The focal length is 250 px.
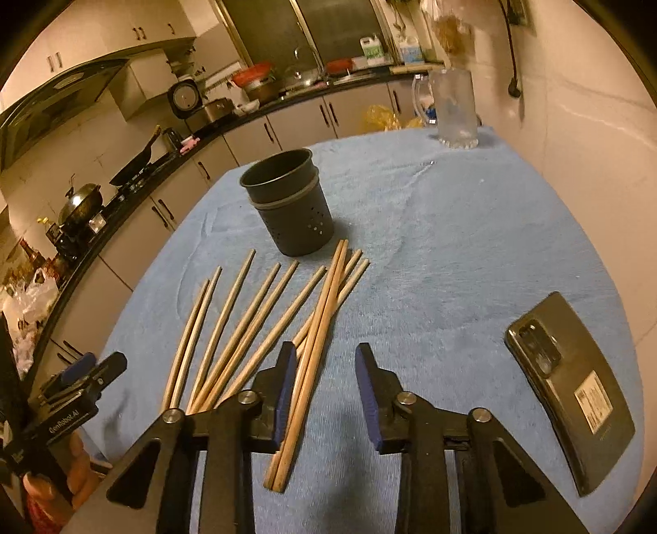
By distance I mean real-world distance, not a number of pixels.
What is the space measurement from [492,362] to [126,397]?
1.304 ft

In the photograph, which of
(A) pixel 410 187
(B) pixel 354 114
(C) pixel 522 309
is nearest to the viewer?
(C) pixel 522 309

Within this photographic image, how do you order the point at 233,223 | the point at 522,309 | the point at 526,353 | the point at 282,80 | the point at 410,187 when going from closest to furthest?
the point at 526,353
the point at 522,309
the point at 410,187
the point at 233,223
the point at 282,80

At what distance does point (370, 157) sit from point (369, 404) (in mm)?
429

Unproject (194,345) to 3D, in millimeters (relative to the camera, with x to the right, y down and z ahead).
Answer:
(-143, 69, 249)

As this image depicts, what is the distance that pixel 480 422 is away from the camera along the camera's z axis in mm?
60

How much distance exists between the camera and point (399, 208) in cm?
29.0

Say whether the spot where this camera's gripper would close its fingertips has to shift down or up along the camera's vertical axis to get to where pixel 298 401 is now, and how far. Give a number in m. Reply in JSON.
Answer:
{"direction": "down", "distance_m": 0.050}

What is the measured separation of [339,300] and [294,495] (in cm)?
16.8

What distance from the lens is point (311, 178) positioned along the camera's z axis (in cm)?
23.6

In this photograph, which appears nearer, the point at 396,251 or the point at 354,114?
the point at 396,251

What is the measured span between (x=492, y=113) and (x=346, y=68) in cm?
130.5

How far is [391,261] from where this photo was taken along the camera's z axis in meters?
0.241

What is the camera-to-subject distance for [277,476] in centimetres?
13.6

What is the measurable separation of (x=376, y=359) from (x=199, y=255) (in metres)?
0.320

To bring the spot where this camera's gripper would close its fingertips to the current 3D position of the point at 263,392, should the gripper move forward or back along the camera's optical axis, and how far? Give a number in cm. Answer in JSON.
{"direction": "back", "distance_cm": 5.4}

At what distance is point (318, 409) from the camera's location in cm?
17.0

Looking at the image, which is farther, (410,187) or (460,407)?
(410,187)

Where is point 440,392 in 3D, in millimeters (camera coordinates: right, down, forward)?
(82, 76, 150)

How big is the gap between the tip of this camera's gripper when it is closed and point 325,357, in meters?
0.073

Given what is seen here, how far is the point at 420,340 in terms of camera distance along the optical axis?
18.0 centimetres

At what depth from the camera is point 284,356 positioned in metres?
0.098

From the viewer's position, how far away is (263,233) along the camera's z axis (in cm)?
34.5

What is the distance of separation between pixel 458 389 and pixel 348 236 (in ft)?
0.653

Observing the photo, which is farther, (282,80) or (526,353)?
(282,80)

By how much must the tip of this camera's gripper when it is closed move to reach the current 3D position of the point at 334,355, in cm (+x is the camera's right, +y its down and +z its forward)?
(0.8, 2.1, 6.7)

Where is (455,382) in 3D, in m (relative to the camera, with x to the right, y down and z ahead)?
(0.093, 0.070, 0.150)
